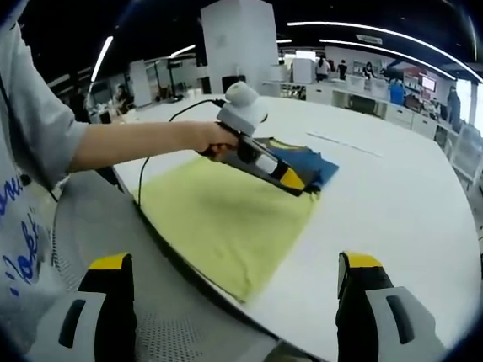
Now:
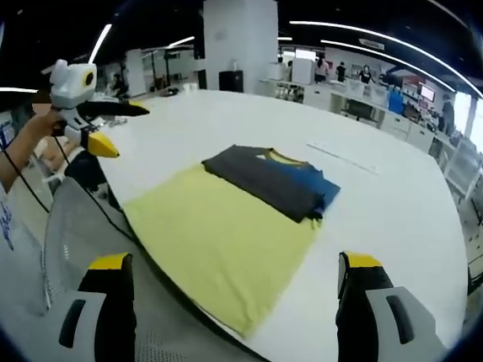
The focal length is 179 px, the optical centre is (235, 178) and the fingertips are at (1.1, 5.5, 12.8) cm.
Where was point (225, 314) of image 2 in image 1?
[226, 280]
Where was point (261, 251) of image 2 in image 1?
[262, 221]
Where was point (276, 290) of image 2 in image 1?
[275, 256]
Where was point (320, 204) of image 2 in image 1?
[318, 179]
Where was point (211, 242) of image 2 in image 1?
[215, 216]
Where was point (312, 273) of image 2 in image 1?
[312, 241]
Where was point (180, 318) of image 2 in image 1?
[183, 288]
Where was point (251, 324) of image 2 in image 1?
[251, 289]
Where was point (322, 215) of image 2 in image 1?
[320, 189]
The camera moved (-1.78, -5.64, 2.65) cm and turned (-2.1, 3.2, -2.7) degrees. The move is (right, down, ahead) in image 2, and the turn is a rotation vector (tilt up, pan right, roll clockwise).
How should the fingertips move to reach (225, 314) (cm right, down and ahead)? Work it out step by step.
In image 1: (226, 280)
Lens distortion: too large to triangulate
Depth ≈ 19.3 cm
Right of the camera ≈ -1.3 cm
Down from the camera ≈ 18.7 cm
Offset = (right, down, depth) - fingertips = (-1.3, 18.7, 19.3) - (1.1, 5.5, 12.8) = (-2.4, 13.2, 6.5) cm
If I closed now, would that point be between the fingertips? no
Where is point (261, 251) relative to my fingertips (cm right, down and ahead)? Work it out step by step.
In image 1: (262, 221)
Lens distortion: too large to triangulate
Depth ≈ 27.7 cm
Right of the camera ≈ 4.4 cm
Down from the camera ≈ 12.1 cm
Offset = (right, down, depth) - fingertips = (4.4, 12.1, 27.7) - (1.1, 5.5, 12.8) = (3.3, 6.6, 14.9) cm
If I closed now, would that point be between the fingertips? no
